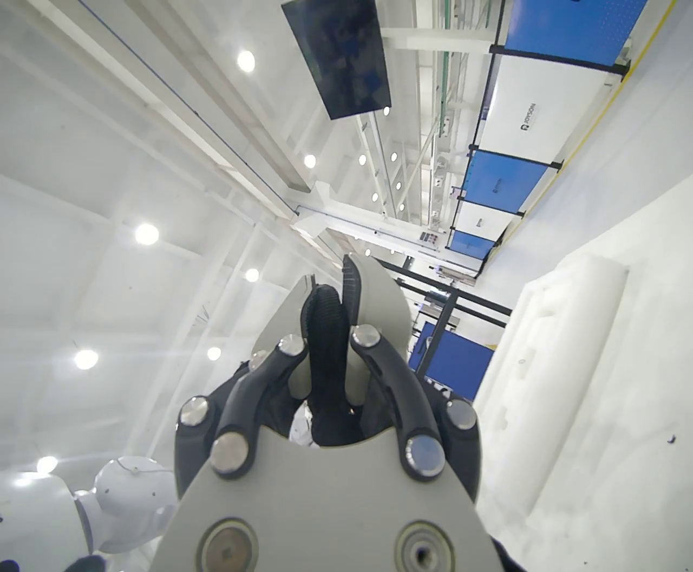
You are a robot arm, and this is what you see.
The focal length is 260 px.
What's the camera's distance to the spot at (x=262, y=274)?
It's about 487.7 cm away.
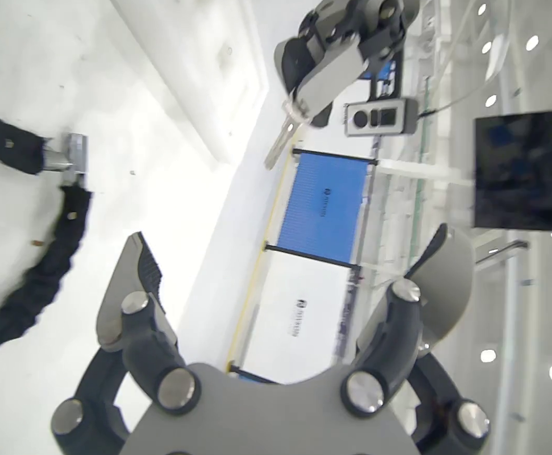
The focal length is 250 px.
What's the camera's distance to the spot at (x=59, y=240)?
It's about 21.7 cm away.
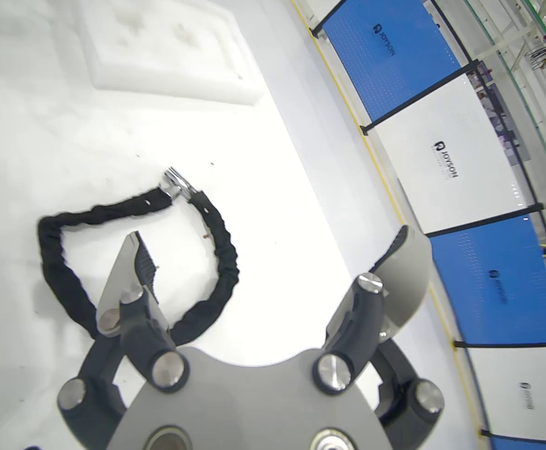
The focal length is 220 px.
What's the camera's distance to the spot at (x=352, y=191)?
It's about 212.0 cm away.
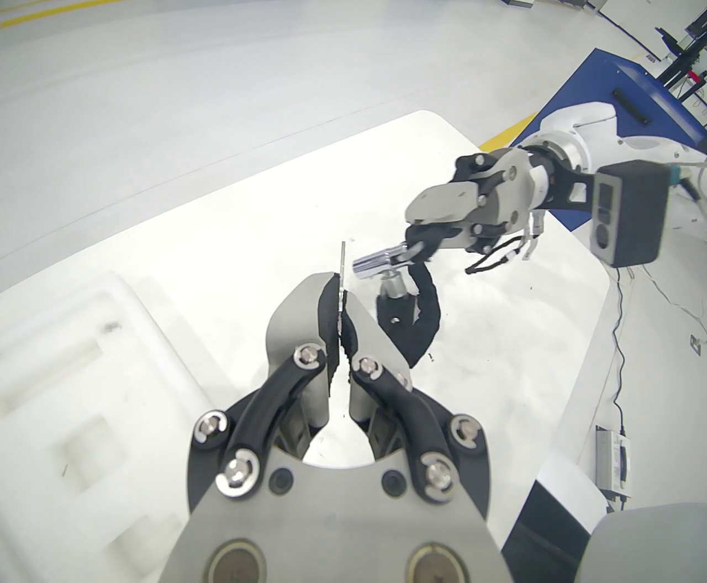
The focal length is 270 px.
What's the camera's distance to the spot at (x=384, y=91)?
It's about 178.2 cm away.
